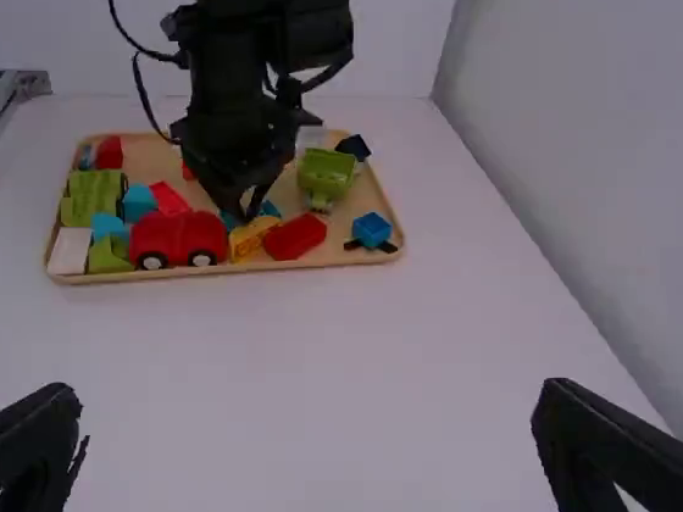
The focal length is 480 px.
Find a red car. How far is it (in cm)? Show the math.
Pixel: (189, 238)
Edges: (131, 240), (227, 240)
Apparent size = 227 - 131 = 96 px
Actual size ~ 9.4 cm
Depth = focal length * actual size / apparent size = 480 * 9.4 / 96 = 47.0 cm
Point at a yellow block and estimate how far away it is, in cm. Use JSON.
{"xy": [246, 238], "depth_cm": 48.6}
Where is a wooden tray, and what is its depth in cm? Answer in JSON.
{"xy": [151, 160], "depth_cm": 62.1}
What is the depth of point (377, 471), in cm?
35.5
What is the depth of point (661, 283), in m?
0.43
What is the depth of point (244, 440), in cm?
36.4
